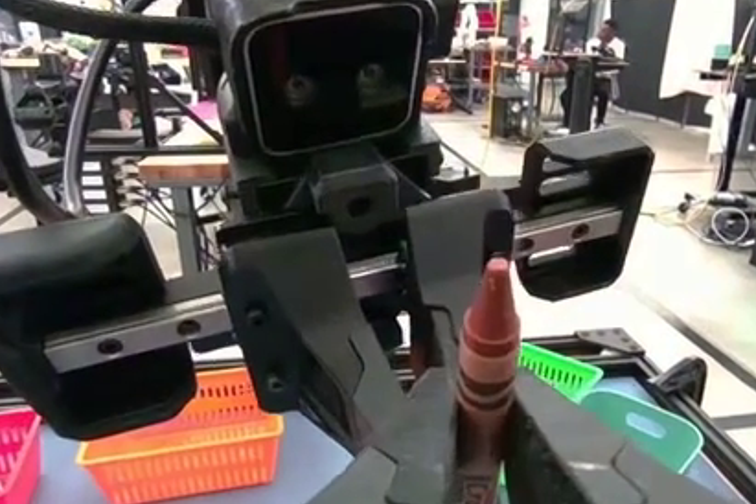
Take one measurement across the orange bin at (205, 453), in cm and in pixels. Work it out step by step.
Actual span ≈ 16.0 cm
Edge pixels: (78, 454), (281, 421)
Span in pixels = sqrt((281 - 78)^2 + (454 - 421)^2) = 206 px
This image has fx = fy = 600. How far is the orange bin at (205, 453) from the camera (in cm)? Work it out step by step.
Distance = focal length * actual span / span in pixels = 600 * 16.0 / 206 = 46.6 cm
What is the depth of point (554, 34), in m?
4.772
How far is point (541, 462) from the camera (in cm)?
7.6
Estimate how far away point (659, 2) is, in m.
4.607
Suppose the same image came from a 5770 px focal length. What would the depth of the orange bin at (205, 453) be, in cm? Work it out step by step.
Distance = focal length * actual span / span in pixels = 5770 * 16.0 / 206 = 448.2 cm
